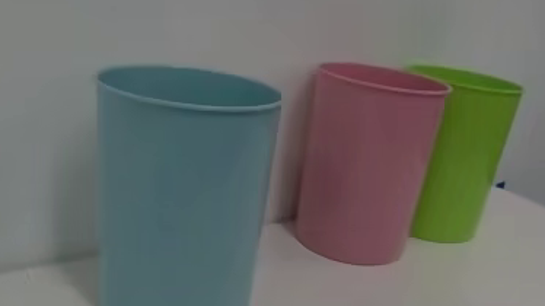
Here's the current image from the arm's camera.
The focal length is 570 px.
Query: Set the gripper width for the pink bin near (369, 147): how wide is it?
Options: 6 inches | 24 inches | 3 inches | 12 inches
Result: 6 inches
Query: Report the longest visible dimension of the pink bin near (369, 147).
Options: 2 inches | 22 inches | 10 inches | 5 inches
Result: 10 inches
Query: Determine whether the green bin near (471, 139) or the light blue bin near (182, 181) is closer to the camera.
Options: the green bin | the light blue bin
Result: the light blue bin
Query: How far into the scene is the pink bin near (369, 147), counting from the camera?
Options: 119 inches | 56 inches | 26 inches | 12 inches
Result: 26 inches
